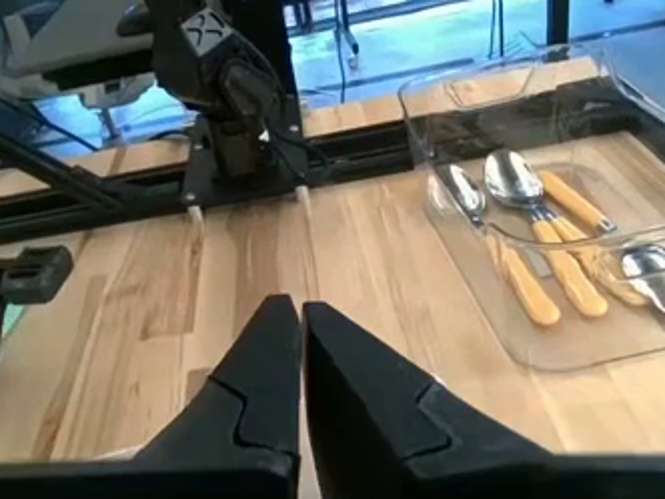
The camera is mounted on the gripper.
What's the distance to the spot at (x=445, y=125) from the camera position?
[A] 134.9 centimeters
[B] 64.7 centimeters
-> B
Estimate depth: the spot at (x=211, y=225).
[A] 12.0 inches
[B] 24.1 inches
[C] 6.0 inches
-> B
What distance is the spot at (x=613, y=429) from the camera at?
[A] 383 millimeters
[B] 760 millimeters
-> A
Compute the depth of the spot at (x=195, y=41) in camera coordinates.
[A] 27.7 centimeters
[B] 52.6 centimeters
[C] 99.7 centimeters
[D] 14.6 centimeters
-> B
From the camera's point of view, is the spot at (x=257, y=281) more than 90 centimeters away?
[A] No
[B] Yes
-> A
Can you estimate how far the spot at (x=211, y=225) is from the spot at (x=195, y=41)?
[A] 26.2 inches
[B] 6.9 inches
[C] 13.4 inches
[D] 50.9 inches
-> B
